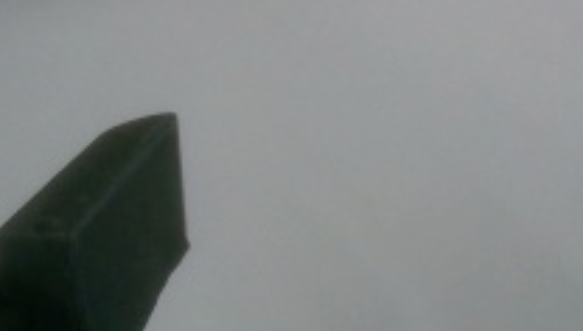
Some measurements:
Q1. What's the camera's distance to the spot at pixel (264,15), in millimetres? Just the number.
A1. 328

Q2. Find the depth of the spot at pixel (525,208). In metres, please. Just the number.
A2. 0.250

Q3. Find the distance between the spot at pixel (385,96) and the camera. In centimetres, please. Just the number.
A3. 29.0

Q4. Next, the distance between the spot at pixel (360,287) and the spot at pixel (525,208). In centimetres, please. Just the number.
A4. 8.1

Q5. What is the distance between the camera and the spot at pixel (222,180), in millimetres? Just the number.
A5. 255

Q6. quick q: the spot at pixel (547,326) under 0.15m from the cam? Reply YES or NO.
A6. NO

